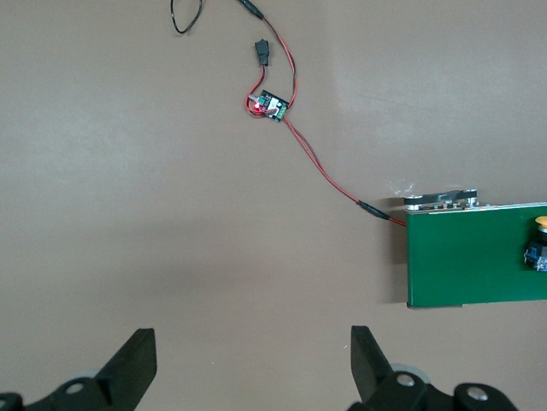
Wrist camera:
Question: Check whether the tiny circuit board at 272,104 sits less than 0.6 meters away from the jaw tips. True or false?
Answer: true

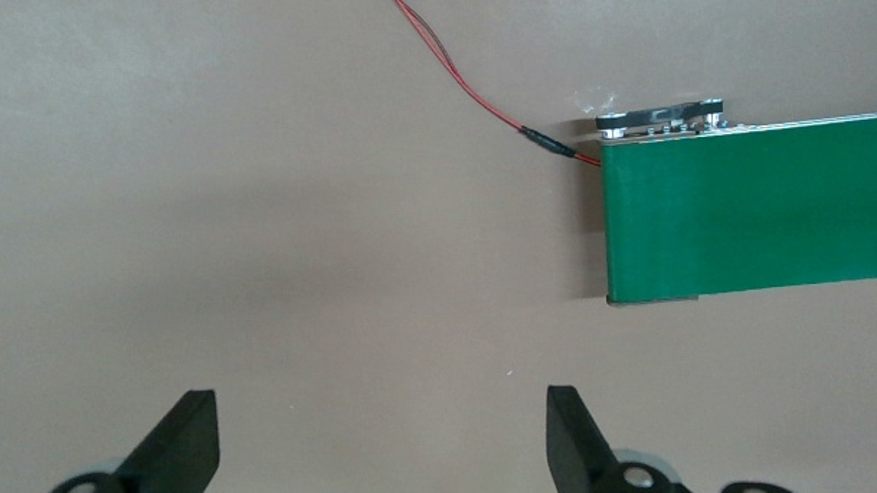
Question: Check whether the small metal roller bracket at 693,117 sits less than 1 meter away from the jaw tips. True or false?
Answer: true

